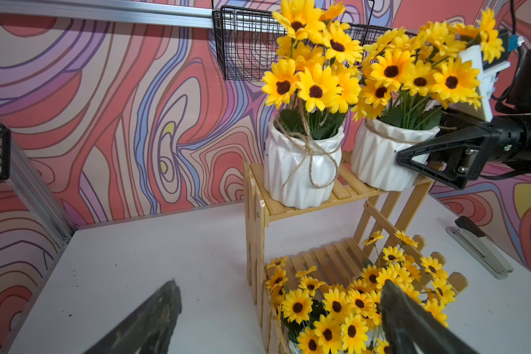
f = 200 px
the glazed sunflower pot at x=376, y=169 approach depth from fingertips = 18.2cm
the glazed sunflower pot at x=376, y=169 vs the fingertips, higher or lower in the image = higher
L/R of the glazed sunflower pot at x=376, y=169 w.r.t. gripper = right
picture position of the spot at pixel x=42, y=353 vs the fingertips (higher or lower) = lower
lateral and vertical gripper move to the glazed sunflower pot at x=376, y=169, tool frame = right: 13.3cm / down: 2.3cm
